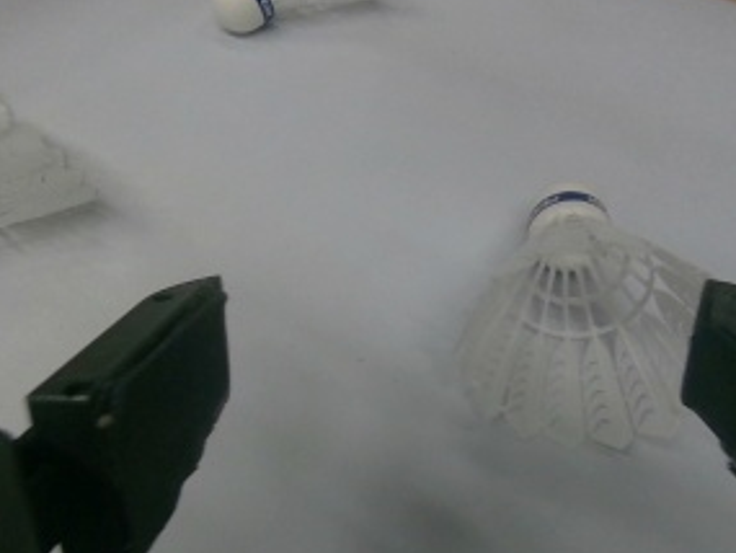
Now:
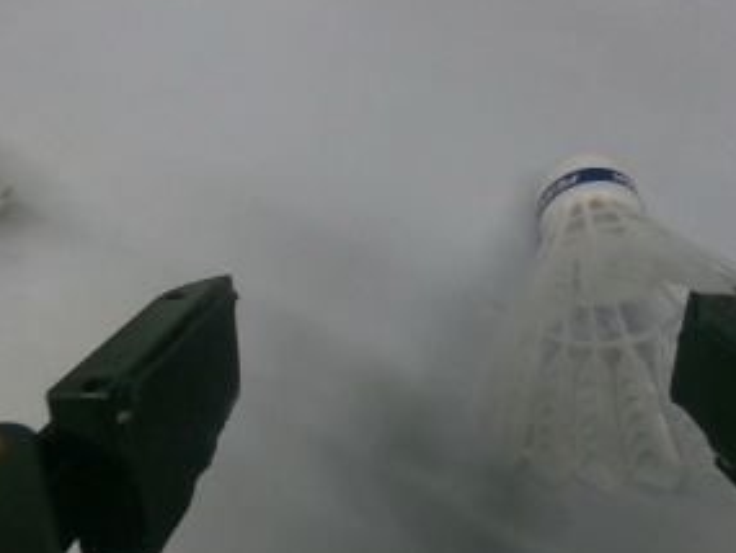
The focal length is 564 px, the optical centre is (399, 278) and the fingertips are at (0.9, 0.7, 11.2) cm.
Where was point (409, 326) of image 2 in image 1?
[412, 311]
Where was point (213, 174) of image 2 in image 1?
[259, 190]
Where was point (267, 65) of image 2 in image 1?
[310, 111]
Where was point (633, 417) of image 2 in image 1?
[596, 391]
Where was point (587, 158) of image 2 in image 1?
[567, 185]
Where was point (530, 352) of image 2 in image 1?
[511, 331]
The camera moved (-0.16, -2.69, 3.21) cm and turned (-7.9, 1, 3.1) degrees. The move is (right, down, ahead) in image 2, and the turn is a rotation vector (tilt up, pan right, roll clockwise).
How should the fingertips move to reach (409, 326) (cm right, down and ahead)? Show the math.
Same point in image 1: (412, 311)
Lens distortion: small
Corrected for the turn = (412, 311) rotated by (7.9, -1, -3.1) degrees = (402, 233)
Disparity in y = 233 - 326 = -93 px
Pixels from centre = 233 - 278 = -45 px
Depth = (focal length × move down - pixels from centre × move ahead) / disparity = (564 × (-2.69) - (-45) × 3.21) / (-93) = (-1517.16 - (-144.45)) / (-93) = -1372.71 / (-93) = 14.8 cm
Right of the camera = (x - centre x) × depth / focal length = (409 - 399) × 14.8 / 564 = 0.3 cm
Down from the camera = (y - centre y) × depth / focal length = (326 - 278) × 14.8 / 564 = 1.3 cm
Offset = (right, down, depth) - fingertips = (0.3, 1.3, 14.8) - (0.9, 0.7, 11.2) = (-0.6, 0.6, 3.6) cm
Between the fingers? no
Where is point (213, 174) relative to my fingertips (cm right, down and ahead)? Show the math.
Same point in image 1: (259, 190)
Lens distortion: small
Corrected for the turn = (259, 190) rotated by (7.9, -1, -3.1) degrees = (237, 116)
Disparity in y = 116 - 174 = -58 px
Pixels from centre = 116 - 278 = -162 px
Depth = (focal length × move down - pixels from centre × move ahead) / disparity = (564 × (-2.69) - (-162) × 3.21) / (-58) = (-1517.16 - (-520.02)) / (-58) = -997.14 / (-58) = 17.2 cm
Right of the camera = (x - centre x) × depth / focal length = (213 - 399) × 17.2 / 564 = -5.7 cm
Down from the camera = (y - centre y) × depth / focal length = (174 - 278) × 17.2 / 564 = -3.2 cm
Offset = (right, down, depth) - fingertips = (-5.7, -3.2, 17.2) - (0.9, 0.7, 11.2) = (-6.6, -3.9, 6.0) cm
Between the fingers? no
